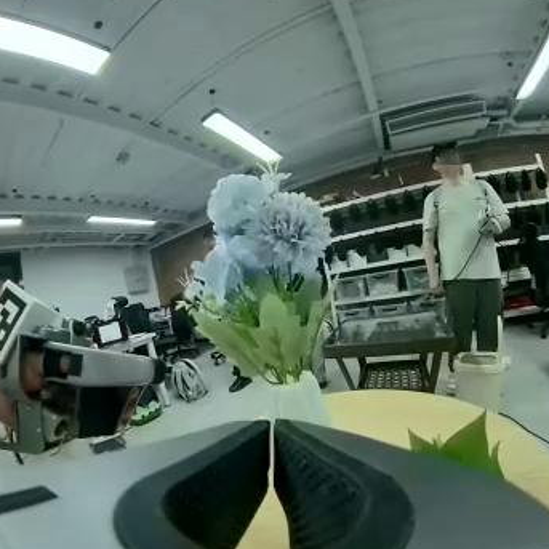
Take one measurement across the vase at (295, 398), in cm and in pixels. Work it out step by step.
Physical size ≈ 4.4 cm
Edge pixels: (272, 398), (322, 398)
Size in pixels = 322 - 272 = 50 px
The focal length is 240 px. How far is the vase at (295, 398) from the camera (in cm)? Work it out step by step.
Depth = focal length * physical size / size in pixels = 240 * 4.4 / 50 = 21.1 cm
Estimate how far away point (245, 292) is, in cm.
17.9
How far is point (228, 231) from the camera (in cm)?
17.0
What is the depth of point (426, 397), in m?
0.46
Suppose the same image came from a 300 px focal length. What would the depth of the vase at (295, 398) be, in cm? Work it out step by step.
Depth = focal length * physical size / size in pixels = 300 * 4.4 / 50 = 26.4 cm
